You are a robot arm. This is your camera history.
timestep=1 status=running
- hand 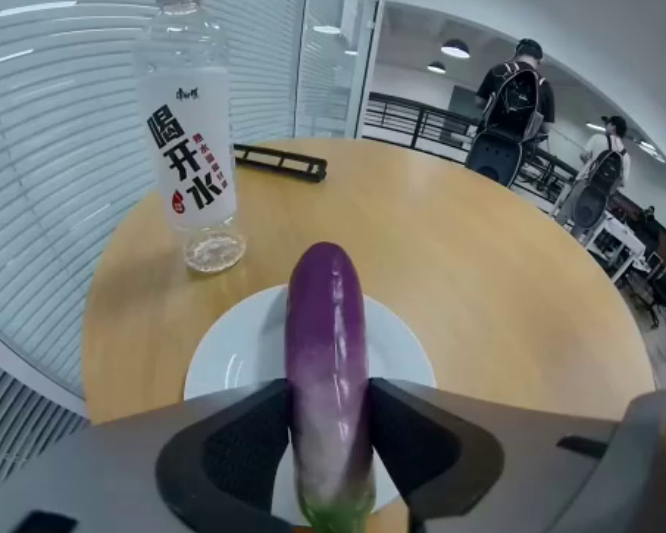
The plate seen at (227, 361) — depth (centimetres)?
12.9 centimeters
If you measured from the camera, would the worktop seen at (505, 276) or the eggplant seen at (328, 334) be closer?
the eggplant
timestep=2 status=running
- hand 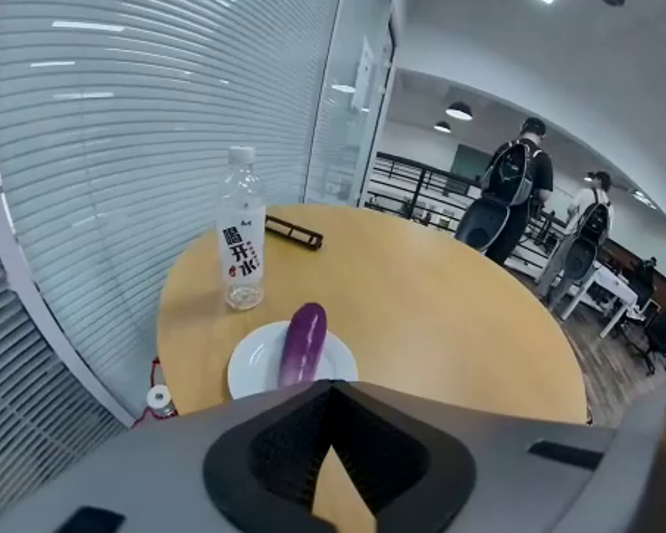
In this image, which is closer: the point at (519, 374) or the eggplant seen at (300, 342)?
the eggplant seen at (300, 342)
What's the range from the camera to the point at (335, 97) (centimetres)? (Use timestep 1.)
131.8 centimeters
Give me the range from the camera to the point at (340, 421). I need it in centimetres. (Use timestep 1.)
8.5 centimeters
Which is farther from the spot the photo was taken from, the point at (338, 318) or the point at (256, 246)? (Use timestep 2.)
the point at (338, 318)
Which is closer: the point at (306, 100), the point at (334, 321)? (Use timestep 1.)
the point at (334, 321)
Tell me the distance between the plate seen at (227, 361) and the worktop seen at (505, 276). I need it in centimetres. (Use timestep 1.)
31.9 centimeters
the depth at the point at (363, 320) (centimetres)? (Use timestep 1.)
11.3 centimeters
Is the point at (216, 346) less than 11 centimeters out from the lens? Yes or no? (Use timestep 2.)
no
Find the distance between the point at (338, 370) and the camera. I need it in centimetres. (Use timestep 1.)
9.6 centimeters
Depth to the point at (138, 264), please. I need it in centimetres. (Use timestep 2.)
40.4 centimeters
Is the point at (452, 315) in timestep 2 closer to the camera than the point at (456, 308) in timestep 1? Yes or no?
no
